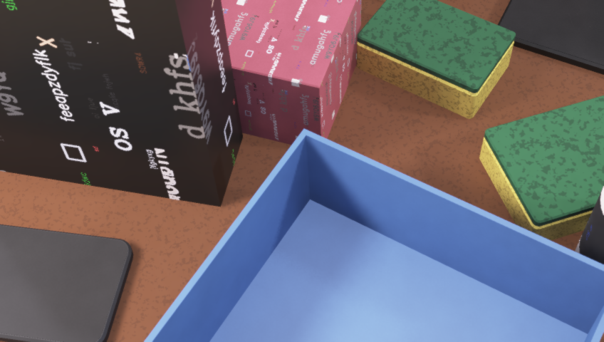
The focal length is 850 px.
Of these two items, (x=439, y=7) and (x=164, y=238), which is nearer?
(x=164, y=238)

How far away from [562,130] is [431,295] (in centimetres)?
13.1

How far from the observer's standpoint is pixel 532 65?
23.19 inches

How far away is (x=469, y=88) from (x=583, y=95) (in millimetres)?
89

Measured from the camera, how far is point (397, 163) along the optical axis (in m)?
0.55

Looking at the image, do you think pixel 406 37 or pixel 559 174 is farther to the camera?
pixel 406 37

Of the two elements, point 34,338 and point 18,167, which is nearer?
point 34,338

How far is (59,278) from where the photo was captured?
49.9cm

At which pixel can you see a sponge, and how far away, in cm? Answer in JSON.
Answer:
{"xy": [435, 53], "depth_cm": 55.5}

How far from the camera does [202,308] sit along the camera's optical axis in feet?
1.47

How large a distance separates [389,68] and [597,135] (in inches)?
5.51

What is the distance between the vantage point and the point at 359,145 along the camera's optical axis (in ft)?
1.82

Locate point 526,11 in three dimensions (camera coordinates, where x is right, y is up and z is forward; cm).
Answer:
(16.0, 11.4, 60.8)

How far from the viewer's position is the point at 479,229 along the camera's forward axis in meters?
0.45

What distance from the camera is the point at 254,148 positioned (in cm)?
55.8

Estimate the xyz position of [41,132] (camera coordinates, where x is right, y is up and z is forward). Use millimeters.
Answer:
(-155, 23, 506)

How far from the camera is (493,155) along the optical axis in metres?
0.52

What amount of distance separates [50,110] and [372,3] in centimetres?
26.0
